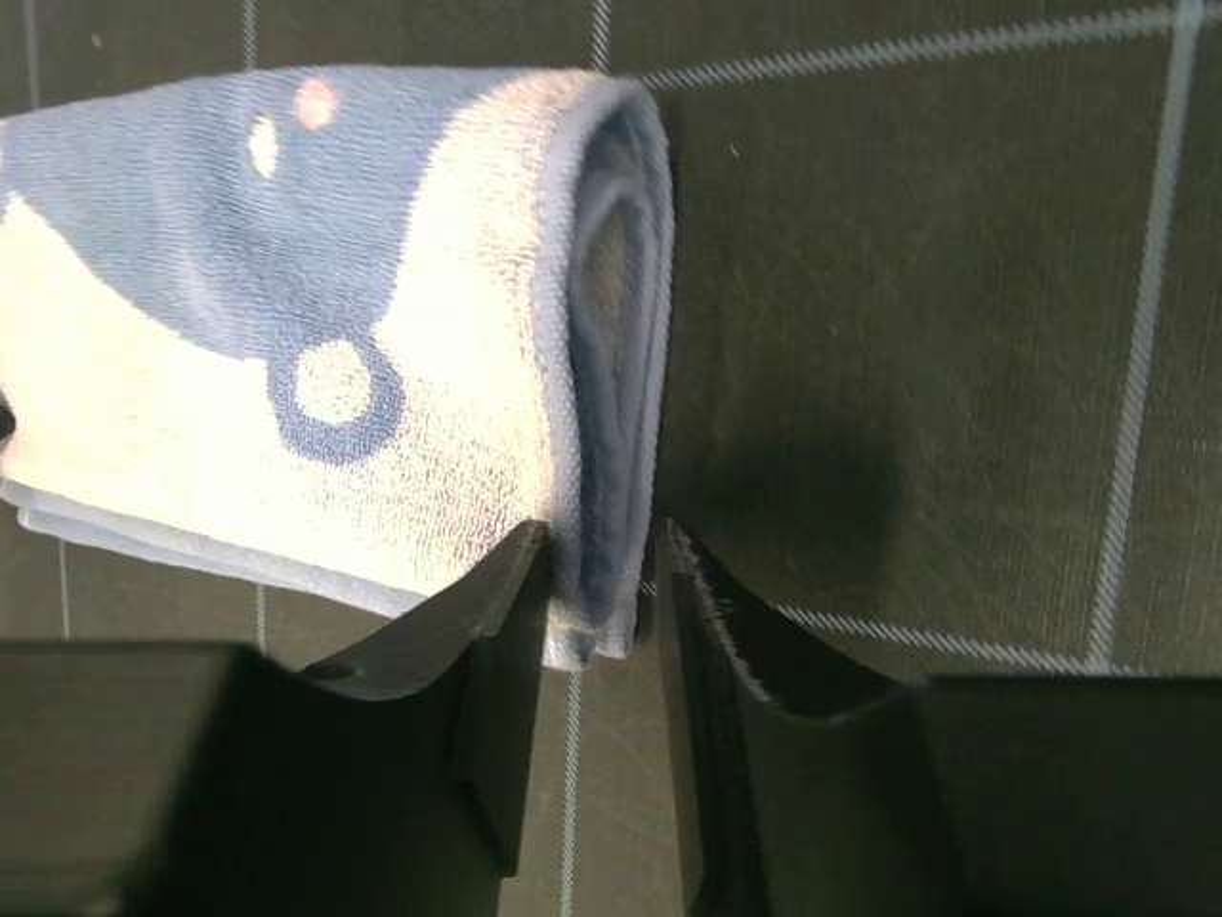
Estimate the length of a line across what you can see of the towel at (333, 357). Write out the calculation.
Actual size ≈ 13.1 cm
Opposite edges: (330, 597), (338, 68)
Size in pixels = √((338 - 330)² + (597 - 68)²) = 529 px
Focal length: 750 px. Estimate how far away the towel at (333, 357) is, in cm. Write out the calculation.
Distance from the camera = focal length × actual size / size in pixels = 750 × 13.1 / 529 = 18.6 cm
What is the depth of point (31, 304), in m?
0.232
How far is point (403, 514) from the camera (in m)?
0.173
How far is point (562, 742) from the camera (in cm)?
18.3
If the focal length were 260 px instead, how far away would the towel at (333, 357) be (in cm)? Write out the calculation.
Distance from the camera = focal length × actual size / size in pixels = 260 × 13.1 / 529 = 6.4 cm
